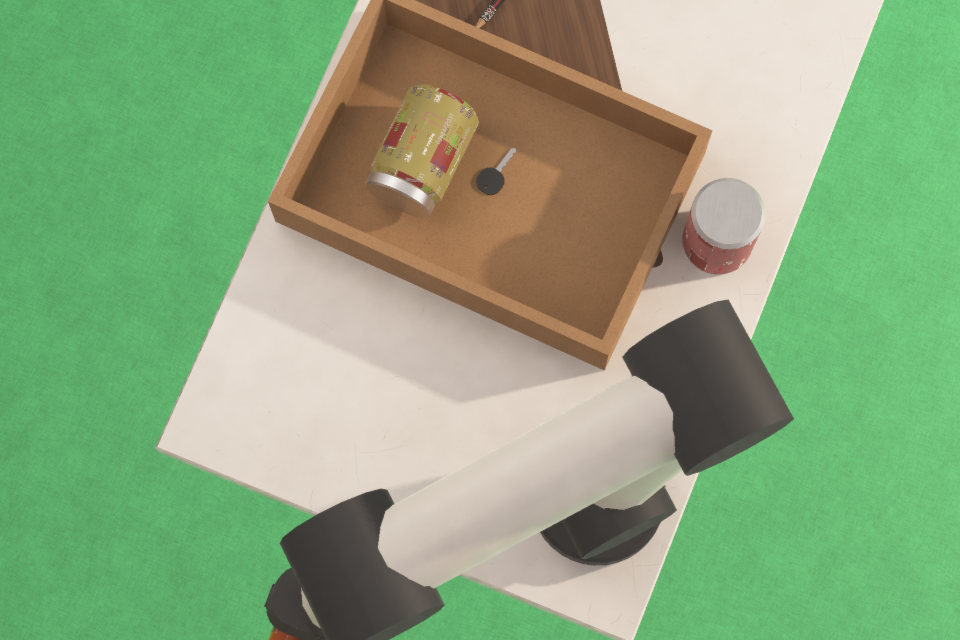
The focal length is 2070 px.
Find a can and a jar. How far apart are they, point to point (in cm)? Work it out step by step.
Can: pixel (723, 225), depth ≈ 205.8 cm
Jar: pixel (421, 150), depth ≈ 210.7 cm
Gap across the image ≈ 31.2 cm
Depth gap = 210.7 - 205.8 = 4.9 cm
Total distance = √(gap across the image² + depth gap²) = √(31.2² + 4.9²) = 31.6 cm
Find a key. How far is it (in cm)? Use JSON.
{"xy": [493, 176], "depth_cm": 218.0}
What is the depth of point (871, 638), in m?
2.907
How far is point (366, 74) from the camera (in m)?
2.211
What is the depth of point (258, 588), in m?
2.930
